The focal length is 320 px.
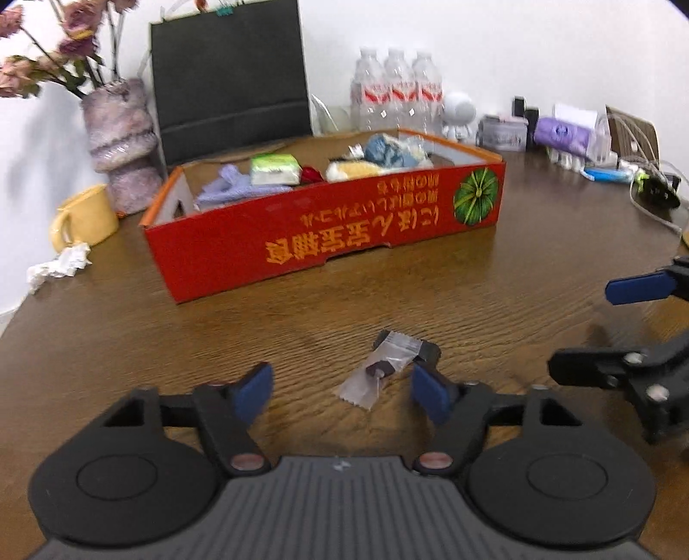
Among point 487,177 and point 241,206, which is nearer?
point 241,206

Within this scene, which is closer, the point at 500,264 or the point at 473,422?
the point at 473,422

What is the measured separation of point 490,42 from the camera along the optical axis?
0.553 m

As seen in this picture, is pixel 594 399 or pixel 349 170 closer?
pixel 594 399

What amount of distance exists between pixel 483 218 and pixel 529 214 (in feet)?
0.302

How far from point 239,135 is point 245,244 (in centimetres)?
33.1

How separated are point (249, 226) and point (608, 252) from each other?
353 mm

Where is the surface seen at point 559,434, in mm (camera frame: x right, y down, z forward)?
(52, 35, 59)

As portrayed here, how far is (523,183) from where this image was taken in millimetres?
436

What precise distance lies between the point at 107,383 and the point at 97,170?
17.21 inches

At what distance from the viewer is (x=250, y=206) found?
21.4cm

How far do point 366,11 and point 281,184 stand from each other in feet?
1.629

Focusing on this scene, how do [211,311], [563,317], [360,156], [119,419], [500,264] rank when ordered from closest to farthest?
[119,419]
[563,317]
[211,311]
[500,264]
[360,156]

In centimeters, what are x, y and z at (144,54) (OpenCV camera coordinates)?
(-37.8, -44.4, 40.0)

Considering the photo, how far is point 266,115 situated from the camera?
456 millimetres

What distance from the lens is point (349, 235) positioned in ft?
0.843

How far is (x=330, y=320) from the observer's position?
0.694 ft

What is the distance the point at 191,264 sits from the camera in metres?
0.223

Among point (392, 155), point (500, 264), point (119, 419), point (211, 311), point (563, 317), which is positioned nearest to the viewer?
point (119, 419)

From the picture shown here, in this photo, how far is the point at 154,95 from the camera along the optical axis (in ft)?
1.234

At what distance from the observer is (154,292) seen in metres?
0.260

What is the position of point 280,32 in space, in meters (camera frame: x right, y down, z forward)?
(-0.098, -0.405, 0.383)

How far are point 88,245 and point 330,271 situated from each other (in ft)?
1.316
